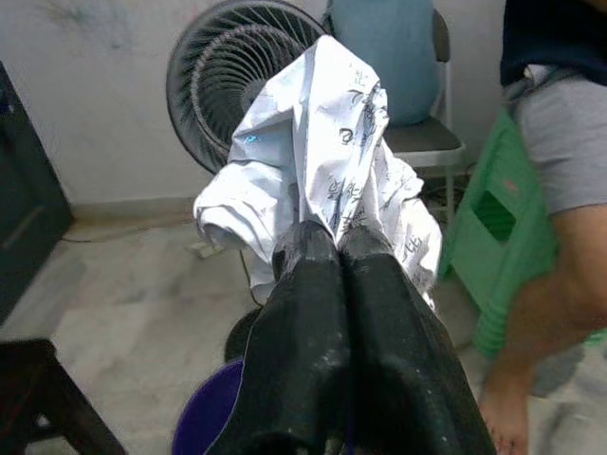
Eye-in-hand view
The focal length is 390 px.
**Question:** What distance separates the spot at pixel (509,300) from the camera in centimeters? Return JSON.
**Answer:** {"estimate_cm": 84}

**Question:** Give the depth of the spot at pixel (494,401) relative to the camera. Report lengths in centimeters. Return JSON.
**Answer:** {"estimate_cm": 80}

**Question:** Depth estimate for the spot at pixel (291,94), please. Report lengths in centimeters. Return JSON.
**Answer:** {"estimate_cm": 12}

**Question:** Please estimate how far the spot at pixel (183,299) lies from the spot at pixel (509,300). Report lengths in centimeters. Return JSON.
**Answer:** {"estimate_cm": 85}

